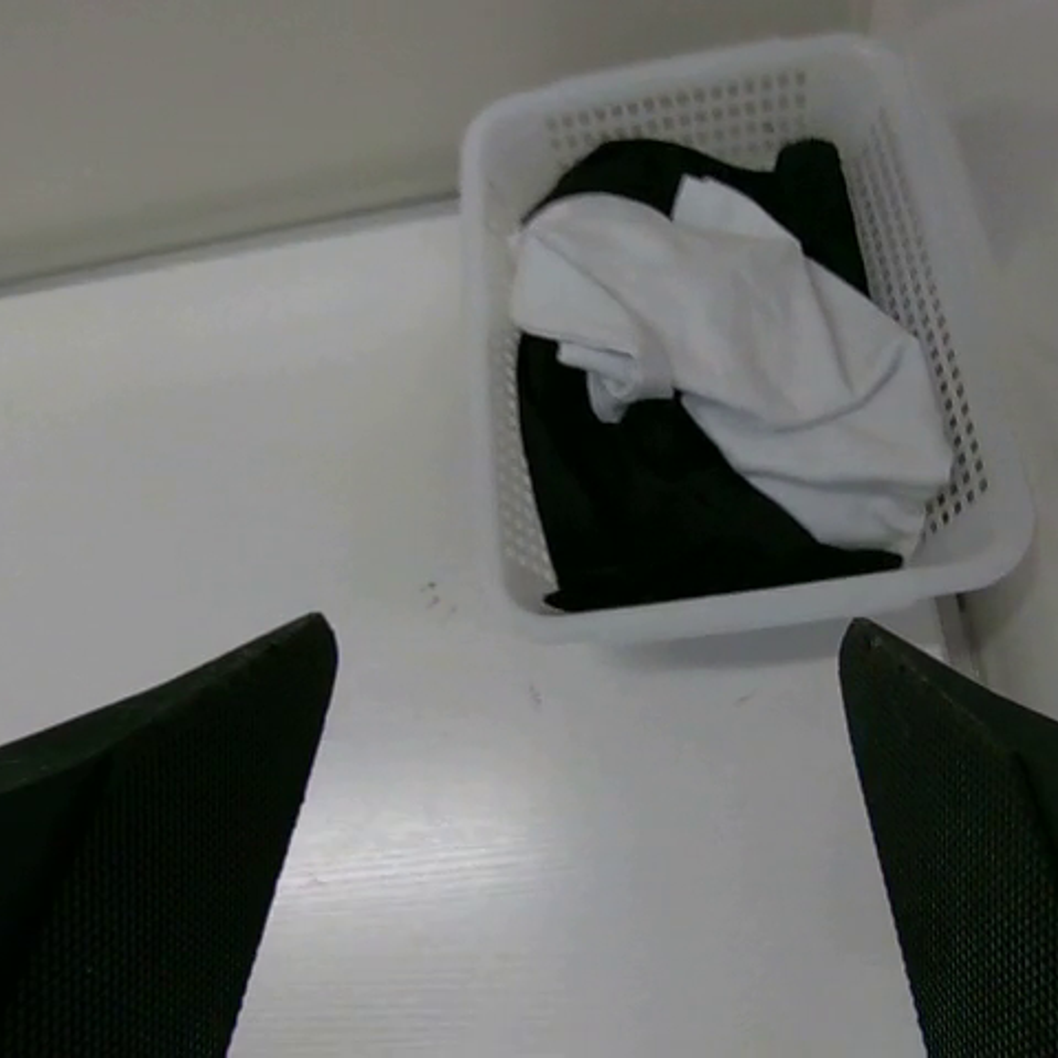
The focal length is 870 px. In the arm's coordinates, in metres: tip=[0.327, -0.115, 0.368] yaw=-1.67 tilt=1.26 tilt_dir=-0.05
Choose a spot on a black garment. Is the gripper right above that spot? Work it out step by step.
Black garment: at (651, 519)
Spot straight below the gripper: (700, 796)
Offset right in the image ≈ -0.020 m
Offset up in the image ≈ 0.142 m
Image right, in the arm's axes = (cos(yaw), sin(yaw)) = (cos(-1.67), sin(-1.67)) = (-0.099, -0.995)
Image up, in the arm's axes = (-sin(yaw), cos(yaw)) = (0.995, -0.099)
Move = offset right * image right + offset up * image up = -0.020 * (-0.099, -0.995) + 0.142 * (0.995, -0.099) = (0.143, 0.006) m
Target = tip + move = (0.327, -0.115) + (0.143, 0.006) = (0.470, -0.109) m
Distance to move = sqrt(0.143^2 + 0.006^2) = 0.143 m
Lined up (within 0.02 m)? 0.143 >= 0.02, so no
